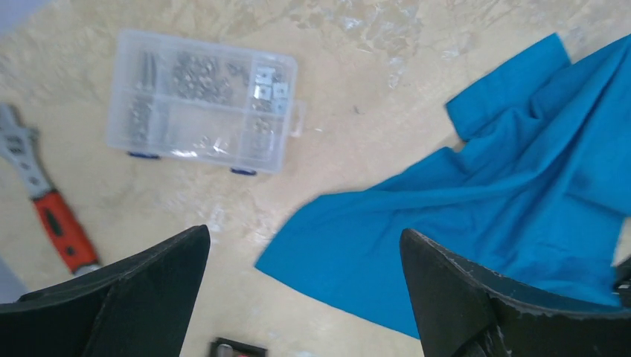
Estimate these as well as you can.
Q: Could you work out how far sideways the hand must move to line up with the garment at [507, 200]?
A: right: 25.0 centimeters
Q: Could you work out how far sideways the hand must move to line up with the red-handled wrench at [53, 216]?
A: left: 31.9 centimeters
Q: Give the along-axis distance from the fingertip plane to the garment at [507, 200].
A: 17.5 centimeters
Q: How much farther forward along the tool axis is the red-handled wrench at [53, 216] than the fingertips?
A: 14.6 centimeters
